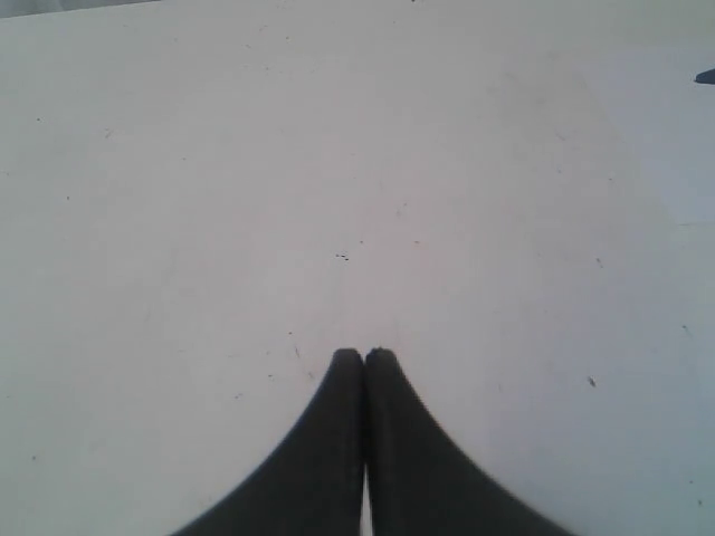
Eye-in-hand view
- Need depth of point column 645, row 153 from the camera. Round it.
- 34cm.
- Find the depth of point column 219, row 109. Round it.
- 43cm.
- Which of these two is further from the camera: point column 524, row 298, point column 703, row 428?
- Point column 524, row 298.
